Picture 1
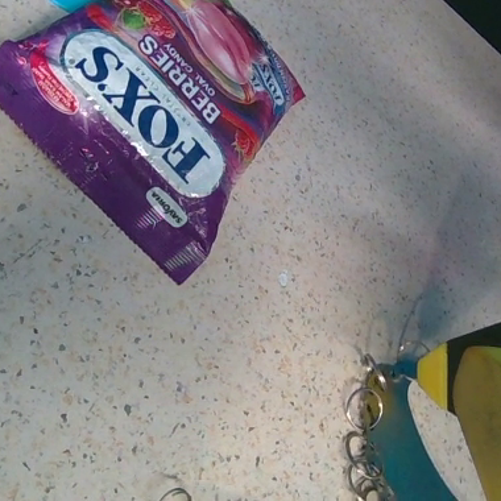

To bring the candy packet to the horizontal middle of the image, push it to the right.
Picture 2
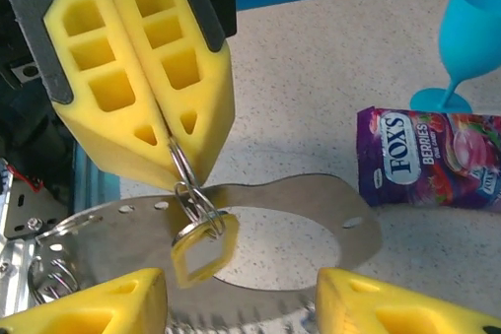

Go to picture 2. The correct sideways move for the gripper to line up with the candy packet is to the right.
